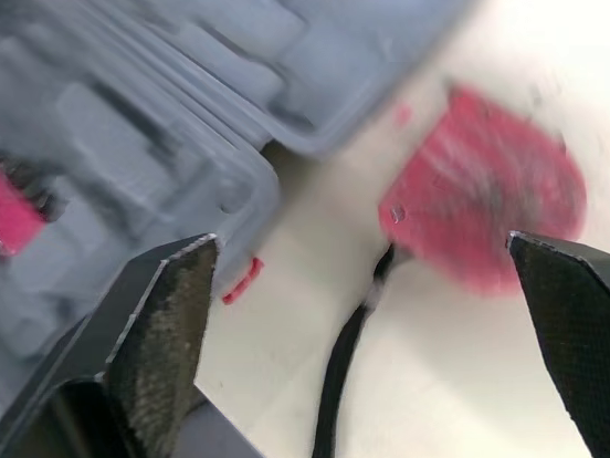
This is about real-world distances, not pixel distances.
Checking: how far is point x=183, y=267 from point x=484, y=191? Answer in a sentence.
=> The distance from point x=183, y=267 to point x=484, y=191 is 10.2 cm.
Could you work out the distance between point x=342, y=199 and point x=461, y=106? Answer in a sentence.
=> Taking depth into account, point x=342, y=199 and point x=461, y=106 are 5.3 cm apart.
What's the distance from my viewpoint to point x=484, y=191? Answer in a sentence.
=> The depth of point x=484, y=191 is 13.8 cm.
